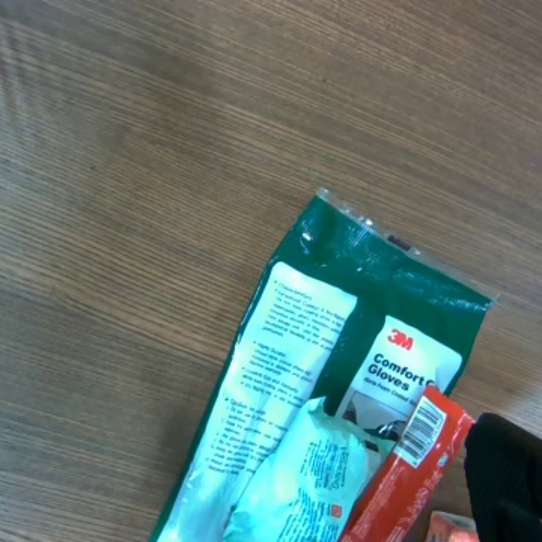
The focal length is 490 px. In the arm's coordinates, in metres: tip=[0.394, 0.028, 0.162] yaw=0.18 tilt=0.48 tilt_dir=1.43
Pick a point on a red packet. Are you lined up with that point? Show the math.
Red packet: pixel (393, 502)
Spot straight below the gripper: (157, 332)
Error right in the image ≈ 0.112 m
Error up in the image ≈ -0.078 m
Image right, in the arm's axes = (cos(yaw), sin(yaw)) = (cos(0.18), sin(0.18)) = (0.984, 0.179)
Image up, in the arm's axes = (-sin(yaw), cos(yaw)) = (-0.179, 0.984)
Move = error right * image right + error up * image up = 0.112 * (0.984, 0.179) + (-0.078) * (-0.179, 0.984) = (0.124, -0.057) m
Goal = tip + move = (0.394, 0.028) + (0.124, -0.057) = (0.518, -0.029) m
Length of the move = sqrt(0.124^2 + (-0.057)^2) = 0.136 m
Lined up (within 0.02 m)? 0.136 >= 0.02, so no
